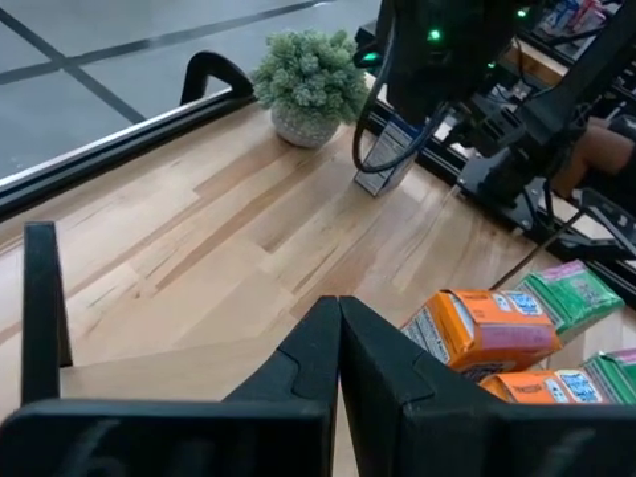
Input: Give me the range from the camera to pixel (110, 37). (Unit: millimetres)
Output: 2218
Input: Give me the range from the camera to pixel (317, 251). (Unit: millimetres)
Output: 477
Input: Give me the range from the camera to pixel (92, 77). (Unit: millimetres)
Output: 1946
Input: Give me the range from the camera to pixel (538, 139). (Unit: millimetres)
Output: 555
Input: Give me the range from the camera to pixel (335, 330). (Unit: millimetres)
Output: 83
